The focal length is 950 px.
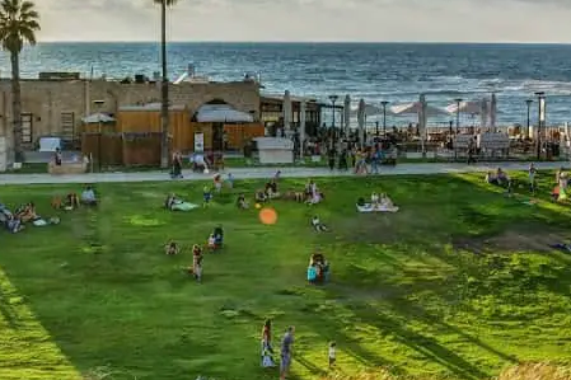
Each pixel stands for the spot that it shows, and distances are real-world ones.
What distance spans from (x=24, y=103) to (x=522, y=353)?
35239 millimetres

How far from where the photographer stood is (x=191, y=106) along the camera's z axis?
170 ft

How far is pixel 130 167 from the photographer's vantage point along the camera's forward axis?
1821 inches

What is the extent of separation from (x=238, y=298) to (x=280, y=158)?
21.2 metres

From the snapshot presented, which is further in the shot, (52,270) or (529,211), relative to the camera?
(529,211)

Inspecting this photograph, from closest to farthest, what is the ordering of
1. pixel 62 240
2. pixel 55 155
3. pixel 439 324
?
pixel 439 324, pixel 62 240, pixel 55 155

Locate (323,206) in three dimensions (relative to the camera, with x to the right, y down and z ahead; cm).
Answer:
(140, 61, 3711)

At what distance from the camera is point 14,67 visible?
4763 cm

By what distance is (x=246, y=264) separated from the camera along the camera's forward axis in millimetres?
29828

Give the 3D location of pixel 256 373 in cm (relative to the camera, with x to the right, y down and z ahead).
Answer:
(-67, 400, 2135)

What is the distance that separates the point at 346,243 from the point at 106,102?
915 inches

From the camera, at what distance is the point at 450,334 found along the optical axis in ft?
82.1

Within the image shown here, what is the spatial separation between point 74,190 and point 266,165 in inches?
419

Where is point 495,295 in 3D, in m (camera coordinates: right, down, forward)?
(5.88, 2.97, 28.70)

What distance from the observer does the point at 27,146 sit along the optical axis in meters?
51.8

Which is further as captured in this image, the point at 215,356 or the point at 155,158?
the point at 155,158

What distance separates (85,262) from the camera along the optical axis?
2943 centimetres

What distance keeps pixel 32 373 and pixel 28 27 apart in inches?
1266

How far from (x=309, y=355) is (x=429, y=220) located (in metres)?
14.1

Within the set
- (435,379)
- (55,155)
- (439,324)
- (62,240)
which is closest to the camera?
(435,379)

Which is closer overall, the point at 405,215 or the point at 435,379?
the point at 435,379

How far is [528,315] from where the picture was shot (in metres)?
27.2

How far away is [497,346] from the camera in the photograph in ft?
79.9
